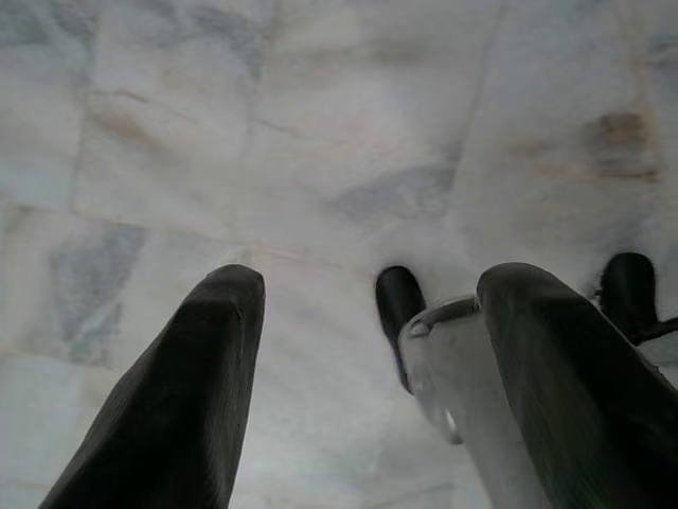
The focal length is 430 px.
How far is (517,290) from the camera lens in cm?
8.6

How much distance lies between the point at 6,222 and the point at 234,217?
0.390 m

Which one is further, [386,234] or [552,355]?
[386,234]

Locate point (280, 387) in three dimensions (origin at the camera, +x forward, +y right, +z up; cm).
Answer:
(66.3, -9.8, -20.2)

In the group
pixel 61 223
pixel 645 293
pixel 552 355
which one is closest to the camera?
pixel 552 355

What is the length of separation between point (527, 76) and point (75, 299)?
77.1 cm

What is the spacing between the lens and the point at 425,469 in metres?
0.648

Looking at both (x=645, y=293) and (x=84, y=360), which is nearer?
(x=645, y=293)

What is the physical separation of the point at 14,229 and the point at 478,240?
740 millimetres

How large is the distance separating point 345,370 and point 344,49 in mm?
475

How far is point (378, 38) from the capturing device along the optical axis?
0.618 m

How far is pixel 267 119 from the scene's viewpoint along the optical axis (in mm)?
641

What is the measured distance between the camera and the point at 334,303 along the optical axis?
2.123ft

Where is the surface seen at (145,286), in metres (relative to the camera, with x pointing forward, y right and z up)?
(0.678, -0.313, -0.048)

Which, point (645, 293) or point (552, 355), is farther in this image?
point (645, 293)

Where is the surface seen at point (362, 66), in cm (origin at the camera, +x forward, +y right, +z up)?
(62.2, 2.8, 27.7)

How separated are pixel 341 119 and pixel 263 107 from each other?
120 millimetres

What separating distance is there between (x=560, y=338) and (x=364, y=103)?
0.606 meters

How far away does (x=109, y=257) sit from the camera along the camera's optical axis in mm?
682

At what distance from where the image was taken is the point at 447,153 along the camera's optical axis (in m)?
0.619

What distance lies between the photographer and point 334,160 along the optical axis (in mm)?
635

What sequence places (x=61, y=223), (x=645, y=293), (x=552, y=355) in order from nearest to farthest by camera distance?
(x=552, y=355) → (x=645, y=293) → (x=61, y=223)

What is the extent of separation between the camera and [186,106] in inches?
25.75
